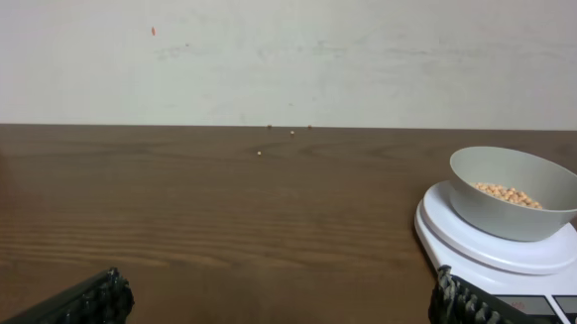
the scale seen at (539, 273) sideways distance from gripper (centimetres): 22 to the right
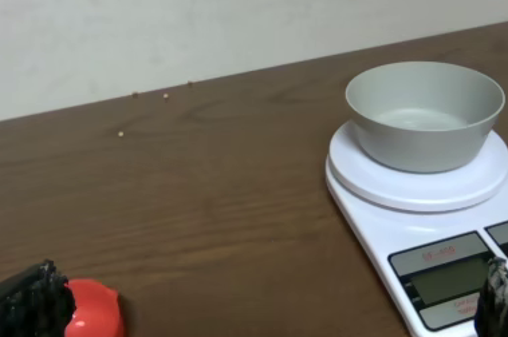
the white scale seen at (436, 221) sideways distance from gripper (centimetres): 11 to the right
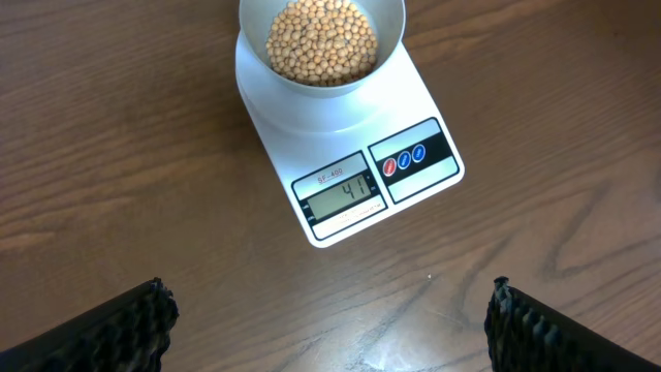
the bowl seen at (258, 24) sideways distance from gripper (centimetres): 6 to the left
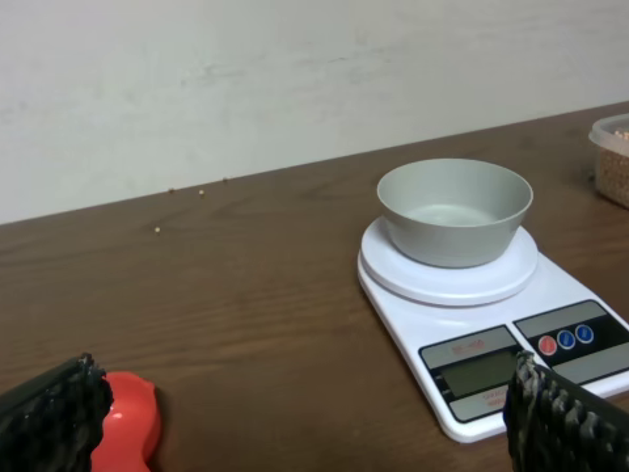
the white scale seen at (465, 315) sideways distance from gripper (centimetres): 11 to the right
